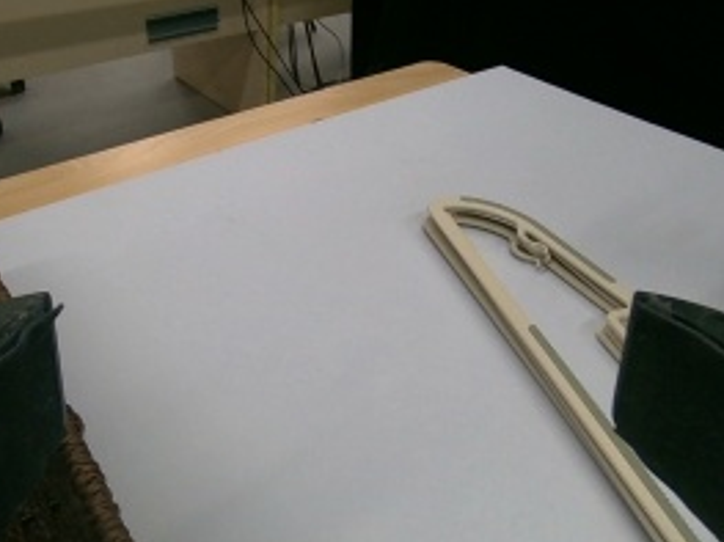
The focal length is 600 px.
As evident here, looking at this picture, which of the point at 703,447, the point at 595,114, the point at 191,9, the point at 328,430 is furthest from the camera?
the point at 191,9

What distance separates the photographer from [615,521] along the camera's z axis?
0.283 m

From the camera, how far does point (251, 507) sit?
0.261m

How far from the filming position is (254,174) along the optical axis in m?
0.490

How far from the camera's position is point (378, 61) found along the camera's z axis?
1530 millimetres

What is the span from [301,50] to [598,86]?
108.8cm

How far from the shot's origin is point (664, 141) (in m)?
0.612

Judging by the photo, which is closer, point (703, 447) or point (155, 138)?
point (703, 447)

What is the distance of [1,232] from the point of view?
0.395 m

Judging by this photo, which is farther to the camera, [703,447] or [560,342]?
[560,342]

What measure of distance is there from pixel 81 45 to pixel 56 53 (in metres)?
0.062

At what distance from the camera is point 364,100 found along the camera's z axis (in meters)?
0.668

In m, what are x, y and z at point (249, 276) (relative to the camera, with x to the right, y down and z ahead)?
(-0.075, 0.004, 0.388)

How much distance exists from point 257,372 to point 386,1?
131.9 cm

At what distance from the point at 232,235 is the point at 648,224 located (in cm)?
31.6

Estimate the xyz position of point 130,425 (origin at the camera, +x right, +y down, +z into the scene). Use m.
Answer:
(-0.116, 0.078, 0.286)

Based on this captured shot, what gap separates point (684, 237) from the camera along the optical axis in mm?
478

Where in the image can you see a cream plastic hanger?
(535, 339)
